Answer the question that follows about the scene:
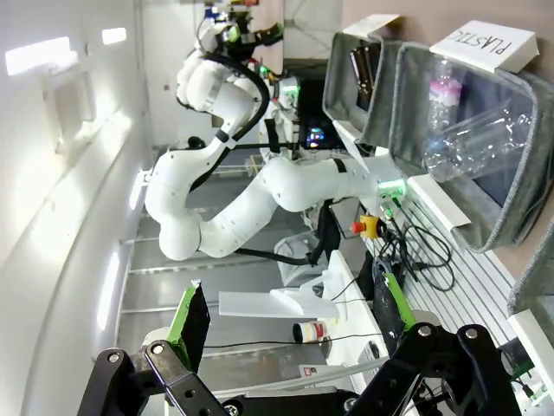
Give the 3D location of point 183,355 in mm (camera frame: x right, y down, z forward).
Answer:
(-32, 50, 105)

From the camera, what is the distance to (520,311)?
272 mm

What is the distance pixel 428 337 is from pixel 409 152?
1.433 ft

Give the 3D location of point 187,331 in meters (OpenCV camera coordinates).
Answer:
(-0.033, 0.045, 0.116)

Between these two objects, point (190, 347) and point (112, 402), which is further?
point (190, 347)

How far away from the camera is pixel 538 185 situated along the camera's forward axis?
0.249 meters

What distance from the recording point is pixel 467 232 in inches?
13.57

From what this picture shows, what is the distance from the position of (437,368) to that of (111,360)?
11.1 cm

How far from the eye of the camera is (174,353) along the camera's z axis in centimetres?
9.7

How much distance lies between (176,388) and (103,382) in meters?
0.024

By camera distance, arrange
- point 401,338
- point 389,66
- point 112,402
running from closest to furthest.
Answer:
point 112,402
point 401,338
point 389,66

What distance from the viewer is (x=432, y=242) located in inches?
26.64

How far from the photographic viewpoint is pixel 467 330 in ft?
0.288

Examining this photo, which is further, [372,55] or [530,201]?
[372,55]

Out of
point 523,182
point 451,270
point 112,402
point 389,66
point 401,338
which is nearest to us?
point 112,402

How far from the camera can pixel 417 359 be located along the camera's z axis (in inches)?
3.31

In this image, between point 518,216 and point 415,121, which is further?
point 415,121

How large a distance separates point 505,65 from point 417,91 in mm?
203

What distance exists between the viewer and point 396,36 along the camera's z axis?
53.8 cm

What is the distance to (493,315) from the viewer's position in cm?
46.8

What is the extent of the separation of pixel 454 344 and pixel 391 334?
1.15 inches

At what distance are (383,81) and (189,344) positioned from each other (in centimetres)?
46.2

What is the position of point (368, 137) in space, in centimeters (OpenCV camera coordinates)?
(16.4, -13.5, 50.5)
